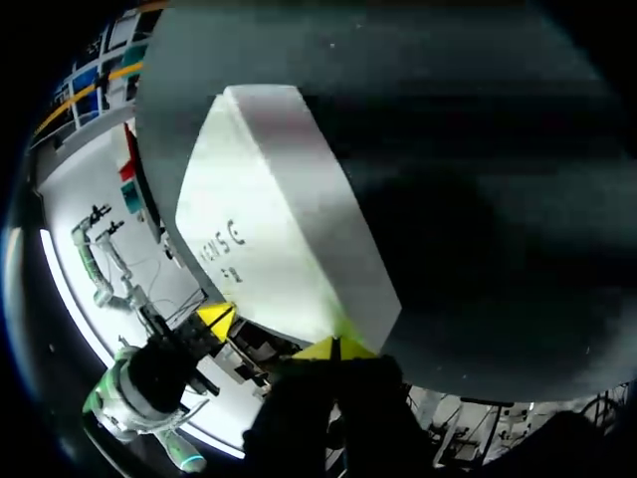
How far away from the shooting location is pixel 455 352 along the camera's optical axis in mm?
115

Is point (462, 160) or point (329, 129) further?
point (329, 129)

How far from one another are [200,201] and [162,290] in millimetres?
3146

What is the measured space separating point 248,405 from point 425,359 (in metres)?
3.964

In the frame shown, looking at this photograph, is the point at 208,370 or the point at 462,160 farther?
the point at 208,370

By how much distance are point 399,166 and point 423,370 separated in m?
0.165

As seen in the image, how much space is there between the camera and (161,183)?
13.04 inches

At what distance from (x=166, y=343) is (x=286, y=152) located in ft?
0.761

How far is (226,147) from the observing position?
73 millimetres

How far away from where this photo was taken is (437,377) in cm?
14.6

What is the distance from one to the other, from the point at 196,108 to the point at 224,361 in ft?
11.113

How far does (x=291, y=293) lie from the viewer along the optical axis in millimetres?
107

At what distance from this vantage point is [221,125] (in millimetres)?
67

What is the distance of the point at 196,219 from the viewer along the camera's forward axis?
5.47 inches

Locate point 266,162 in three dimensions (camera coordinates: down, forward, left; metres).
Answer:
(-0.033, 0.067, 0.024)

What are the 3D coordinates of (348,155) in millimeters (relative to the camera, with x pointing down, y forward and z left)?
(-45, 87, -7)

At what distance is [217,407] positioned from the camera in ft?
7.559

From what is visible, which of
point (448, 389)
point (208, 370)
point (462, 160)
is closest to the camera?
point (462, 160)

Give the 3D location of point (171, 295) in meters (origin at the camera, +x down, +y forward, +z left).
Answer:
(0.580, 2.292, 2.299)

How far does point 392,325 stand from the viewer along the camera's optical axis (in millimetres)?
113

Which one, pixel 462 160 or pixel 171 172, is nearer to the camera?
pixel 462 160

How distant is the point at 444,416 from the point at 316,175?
2.580 m

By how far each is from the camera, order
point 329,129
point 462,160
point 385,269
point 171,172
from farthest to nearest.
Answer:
point 171,172, point 385,269, point 329,129, point 462,160
